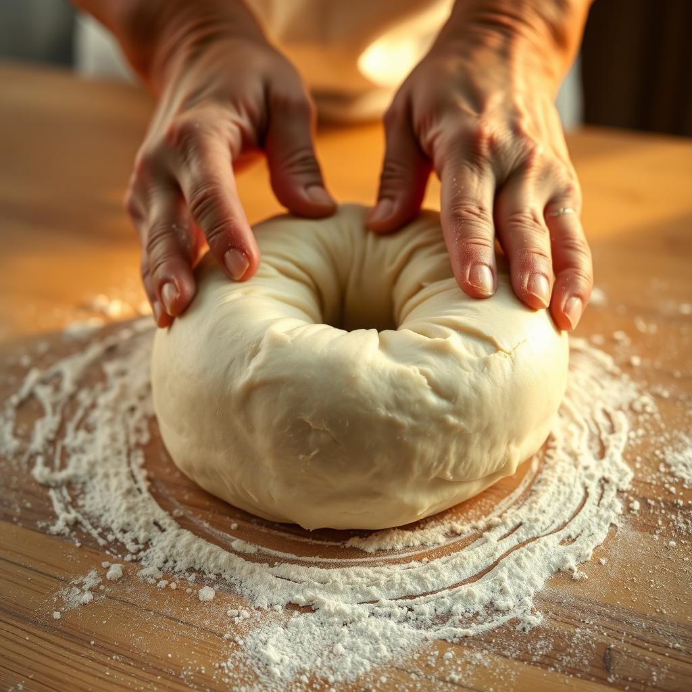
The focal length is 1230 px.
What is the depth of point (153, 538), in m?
0.573
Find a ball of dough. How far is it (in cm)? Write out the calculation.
Location: (352, 378)
Edge pixels: (155, 381), (563, 374)
Size in the image = √((563 - 155)² + (381 - 374)²) = 408 px
Real size ≈ 18.5 cm
Distance from the camera = focal length × real size / size in the image = 1230 × 18.5 / 408 = 55.8 cm
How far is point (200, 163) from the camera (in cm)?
61.2
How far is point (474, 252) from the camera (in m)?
0.578
